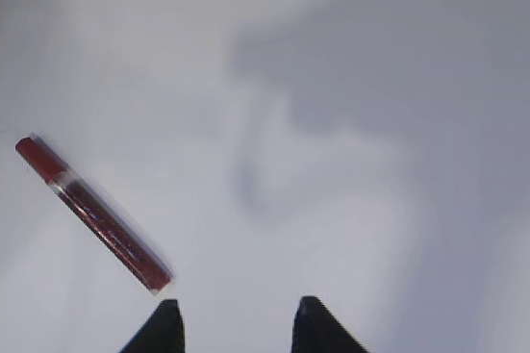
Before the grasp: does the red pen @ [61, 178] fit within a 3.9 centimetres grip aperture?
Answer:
Yes
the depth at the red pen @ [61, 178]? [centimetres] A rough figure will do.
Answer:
30
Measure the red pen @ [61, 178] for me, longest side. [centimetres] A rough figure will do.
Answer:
13
